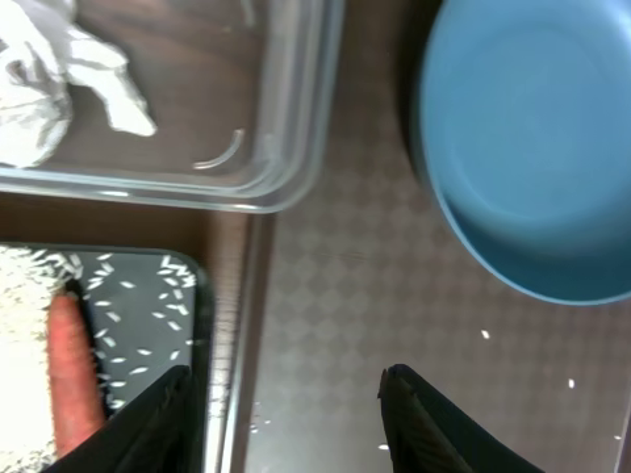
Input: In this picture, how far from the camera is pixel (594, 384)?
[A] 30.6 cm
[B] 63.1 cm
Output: A
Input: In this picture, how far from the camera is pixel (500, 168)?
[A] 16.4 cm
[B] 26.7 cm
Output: B
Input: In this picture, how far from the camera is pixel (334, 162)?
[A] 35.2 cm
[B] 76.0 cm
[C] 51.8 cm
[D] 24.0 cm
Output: D
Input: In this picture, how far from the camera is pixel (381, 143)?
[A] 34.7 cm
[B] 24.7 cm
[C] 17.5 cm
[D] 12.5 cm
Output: B
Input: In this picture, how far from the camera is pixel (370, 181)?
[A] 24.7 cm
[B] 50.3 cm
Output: A
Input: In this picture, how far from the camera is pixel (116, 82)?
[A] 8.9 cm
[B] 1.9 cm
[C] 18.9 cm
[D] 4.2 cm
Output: C
